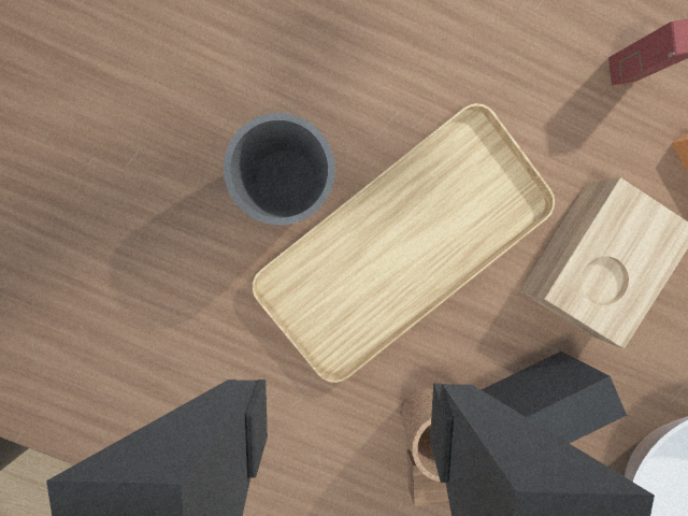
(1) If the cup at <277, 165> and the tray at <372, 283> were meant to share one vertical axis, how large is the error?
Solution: approximately 10.0 cm
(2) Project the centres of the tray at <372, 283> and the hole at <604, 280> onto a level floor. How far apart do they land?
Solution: approximately 13.8 cm
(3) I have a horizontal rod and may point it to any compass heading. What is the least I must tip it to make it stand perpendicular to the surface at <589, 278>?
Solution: approximately 90 degrees
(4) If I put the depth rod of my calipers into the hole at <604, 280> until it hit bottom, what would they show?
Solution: approximately 0.6 cm
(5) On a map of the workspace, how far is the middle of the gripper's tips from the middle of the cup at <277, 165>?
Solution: approximately 8.3 cm
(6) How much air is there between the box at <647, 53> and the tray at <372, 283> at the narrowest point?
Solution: approximately 9.1 cm
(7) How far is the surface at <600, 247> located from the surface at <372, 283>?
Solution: approximately 16.3 cm
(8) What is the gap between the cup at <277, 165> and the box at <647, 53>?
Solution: approximately 22.7 cm
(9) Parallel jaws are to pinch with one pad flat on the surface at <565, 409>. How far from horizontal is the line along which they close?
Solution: approximately 90 degrees
